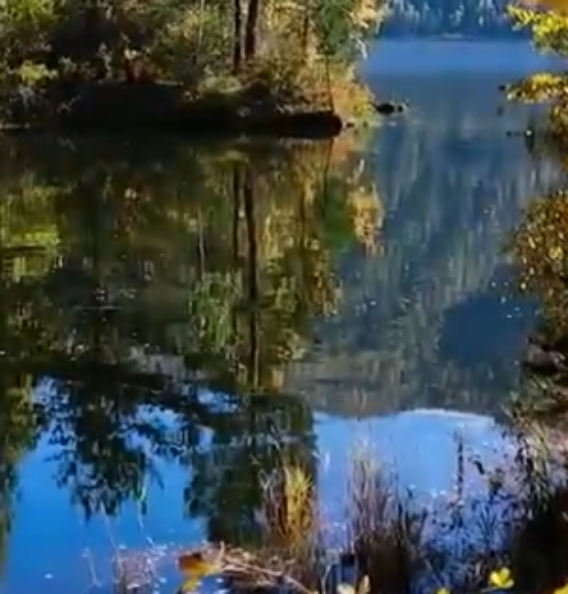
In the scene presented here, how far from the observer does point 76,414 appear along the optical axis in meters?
7.53

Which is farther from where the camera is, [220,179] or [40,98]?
[40,98]

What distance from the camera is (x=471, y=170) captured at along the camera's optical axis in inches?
723

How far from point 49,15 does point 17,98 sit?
244 centimetres

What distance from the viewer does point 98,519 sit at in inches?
238

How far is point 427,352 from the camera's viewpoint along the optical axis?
356 inches

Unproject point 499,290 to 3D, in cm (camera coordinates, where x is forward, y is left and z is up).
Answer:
(1090, -154, 5)

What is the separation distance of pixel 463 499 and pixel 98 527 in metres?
1.42

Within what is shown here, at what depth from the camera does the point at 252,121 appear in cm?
2226

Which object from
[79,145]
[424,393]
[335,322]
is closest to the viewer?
[424,393]

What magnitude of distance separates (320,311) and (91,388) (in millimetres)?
2405

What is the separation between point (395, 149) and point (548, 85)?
592 inches

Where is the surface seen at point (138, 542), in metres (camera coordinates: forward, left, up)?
(5.75, 0.54, -0.91)

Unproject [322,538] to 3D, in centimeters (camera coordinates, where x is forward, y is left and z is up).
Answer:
(560, -14, -87)

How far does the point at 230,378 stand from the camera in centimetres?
814

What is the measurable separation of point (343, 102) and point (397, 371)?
1546 centimetres

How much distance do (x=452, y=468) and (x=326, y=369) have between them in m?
1.88

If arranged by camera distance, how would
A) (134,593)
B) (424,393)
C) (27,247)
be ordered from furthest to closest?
1. (27,247)
2. (424,393)
3. (134,593)

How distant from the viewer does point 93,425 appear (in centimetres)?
735

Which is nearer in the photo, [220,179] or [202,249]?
[202,249]

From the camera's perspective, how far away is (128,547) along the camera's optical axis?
18.6ft

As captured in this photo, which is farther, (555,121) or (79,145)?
(79,145)

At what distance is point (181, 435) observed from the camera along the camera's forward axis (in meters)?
7.11
